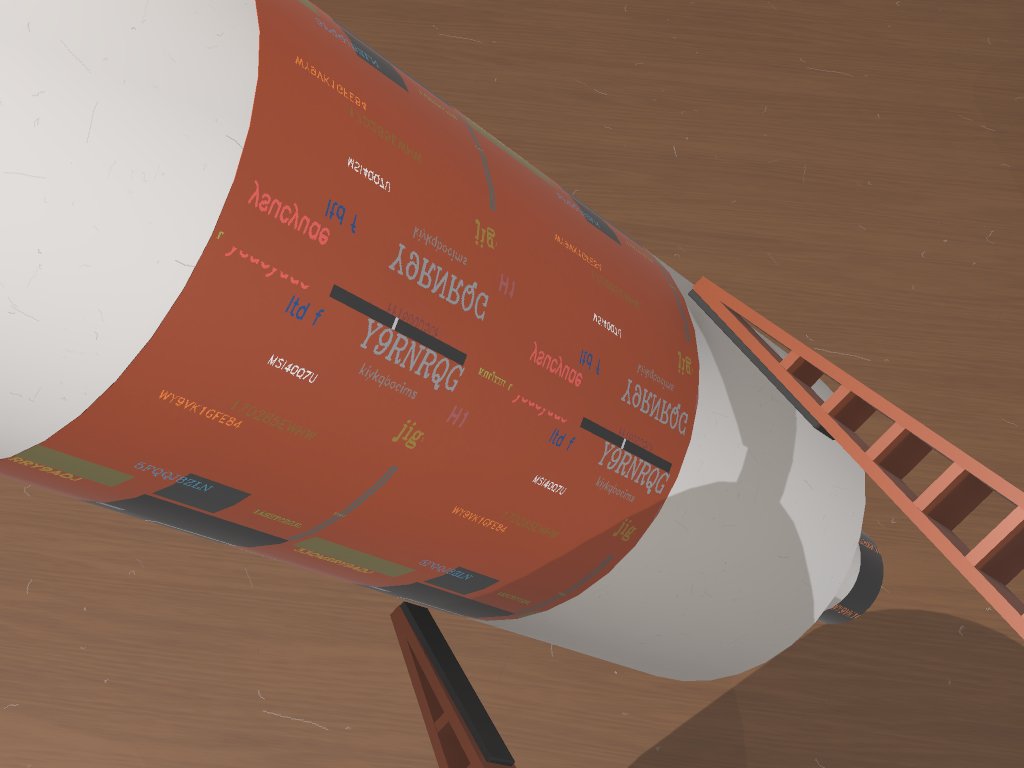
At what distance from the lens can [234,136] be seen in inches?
6.79

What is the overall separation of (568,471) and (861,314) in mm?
397

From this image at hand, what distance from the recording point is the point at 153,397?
0.586 ft

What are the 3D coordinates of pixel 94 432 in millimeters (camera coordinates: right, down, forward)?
(-56, 7, 181)

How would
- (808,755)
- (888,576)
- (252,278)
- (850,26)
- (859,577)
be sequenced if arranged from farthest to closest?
1. (850,26)
2. (888,576)
3. (808,755)
4. (859,577)
5. (252,278)

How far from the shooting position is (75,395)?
6.84 inches

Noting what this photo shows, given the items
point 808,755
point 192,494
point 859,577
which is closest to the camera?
point 192,494

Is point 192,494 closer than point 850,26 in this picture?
Yes

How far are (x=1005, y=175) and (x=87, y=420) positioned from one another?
578mm

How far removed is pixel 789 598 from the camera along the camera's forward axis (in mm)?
300

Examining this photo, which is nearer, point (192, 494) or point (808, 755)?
point (192, 494)

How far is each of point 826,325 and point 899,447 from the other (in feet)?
1.240

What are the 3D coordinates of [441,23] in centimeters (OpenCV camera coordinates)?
(-3.8, -19.6, 72.9)

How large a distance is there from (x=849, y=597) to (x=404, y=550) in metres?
0.190

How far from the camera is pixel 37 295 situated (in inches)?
6.32

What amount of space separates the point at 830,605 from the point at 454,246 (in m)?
0.215

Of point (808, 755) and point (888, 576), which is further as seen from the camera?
point (888, 576)

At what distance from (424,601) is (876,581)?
17.7cm

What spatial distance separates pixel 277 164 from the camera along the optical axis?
0.178 m

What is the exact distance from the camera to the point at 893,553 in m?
0.521

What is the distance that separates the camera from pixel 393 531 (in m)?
0.222

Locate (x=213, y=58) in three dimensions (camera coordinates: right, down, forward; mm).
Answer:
(-38, -42, 171)

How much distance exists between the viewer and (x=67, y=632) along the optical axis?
0.492 metres
